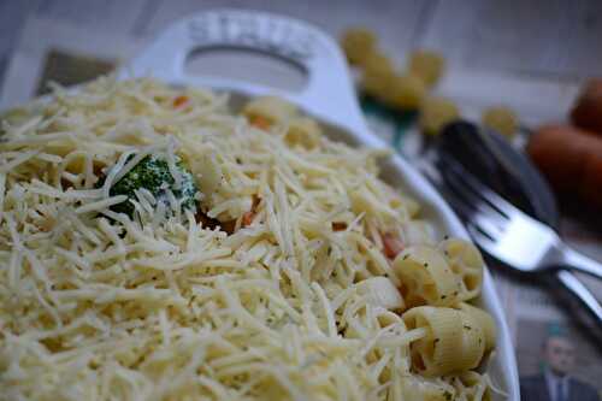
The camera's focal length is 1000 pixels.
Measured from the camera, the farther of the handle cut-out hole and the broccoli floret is the handle cut-out hole.
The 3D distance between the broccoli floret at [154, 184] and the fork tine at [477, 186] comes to 16 centimetres.
